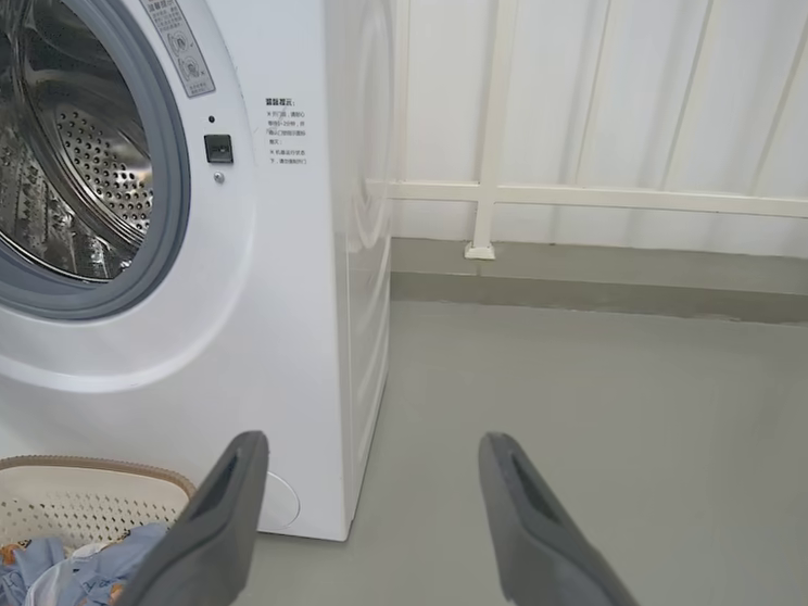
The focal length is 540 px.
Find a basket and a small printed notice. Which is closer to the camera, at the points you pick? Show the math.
Basket: pixel (74, 499), depth: about 61.4 cm
Small printed notice: pixel (286, 121), depth: about 39.2 cm
Compare the depths: 39.2 < 61.4
Closer: small printed notice
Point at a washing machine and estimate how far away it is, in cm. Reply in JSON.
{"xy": [213, 254], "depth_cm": 47.9}
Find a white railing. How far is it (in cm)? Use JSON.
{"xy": [537, 194], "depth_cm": 118.3}
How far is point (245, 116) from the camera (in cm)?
40.9
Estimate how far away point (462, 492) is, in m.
0.726
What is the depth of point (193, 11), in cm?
37.6
